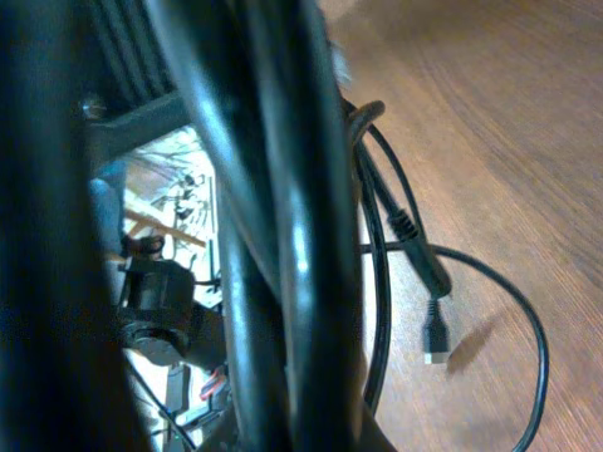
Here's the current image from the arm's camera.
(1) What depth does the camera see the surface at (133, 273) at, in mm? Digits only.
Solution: 381
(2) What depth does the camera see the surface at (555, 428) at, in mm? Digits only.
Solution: 273
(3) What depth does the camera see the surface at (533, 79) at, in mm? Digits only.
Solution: 431
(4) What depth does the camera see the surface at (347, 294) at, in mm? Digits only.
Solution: 60
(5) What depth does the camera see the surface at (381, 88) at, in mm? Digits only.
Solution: 585
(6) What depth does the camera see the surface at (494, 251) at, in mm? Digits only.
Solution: 361
